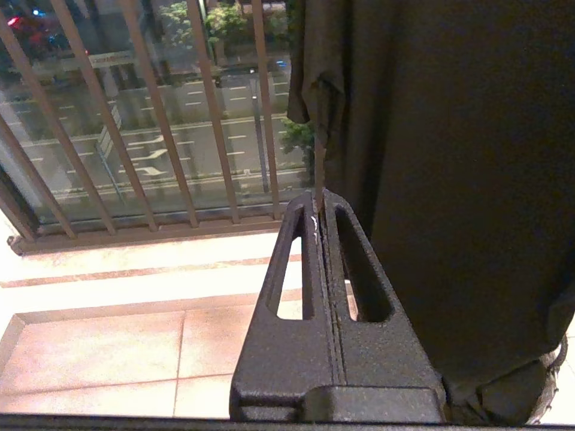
Query: What is the true 3D distance from the surface at x=566, y=398 to the surface at x=141, y=322?
Result: 1.271 meters
Query: Tell me whether the surface at x=566, y=398 is closer to the camera than the surface at x=141, y=322. (Y/N)
Result: Y
Query: Which is nearer to the camera, would you say: the surface at x=198, y=346 or the surface at x=45, y=67?
Result: the surface at x=45, y=67
Query: Compare the surface at x=94, y=17 with the surface at x=231, y=336: which one is closer to the camera?
Result: the surface at x=94, y=17
Query: please estimate depth for the surface at x=208, y=60
Result: 0.849 meters
